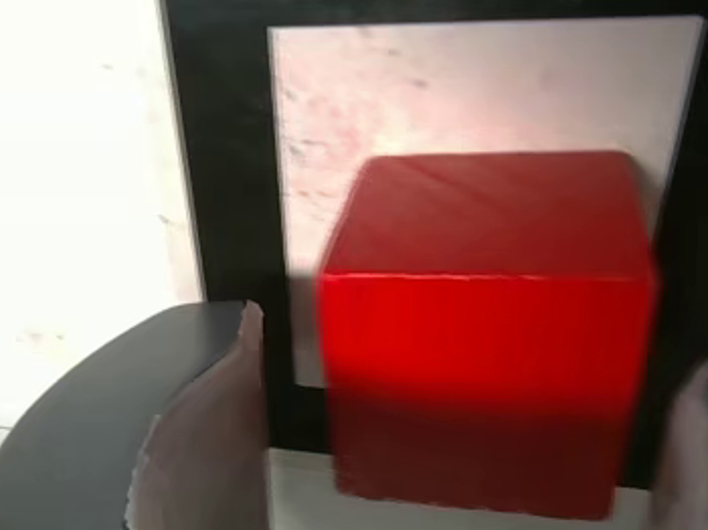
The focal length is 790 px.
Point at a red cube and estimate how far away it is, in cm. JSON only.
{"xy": [486, 280], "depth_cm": 9.7}
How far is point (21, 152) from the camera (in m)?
0.15
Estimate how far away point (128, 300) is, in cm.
16.3
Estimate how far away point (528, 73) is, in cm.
11.7
